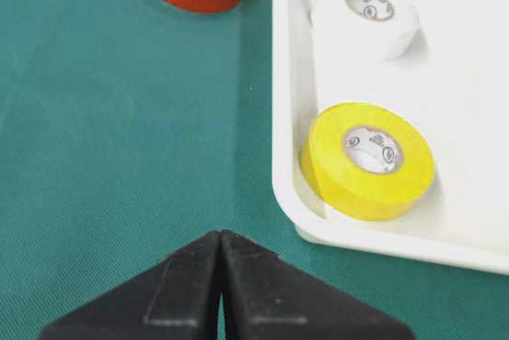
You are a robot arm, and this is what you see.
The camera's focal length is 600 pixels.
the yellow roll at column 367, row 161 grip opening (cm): 7
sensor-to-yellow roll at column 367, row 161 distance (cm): 34
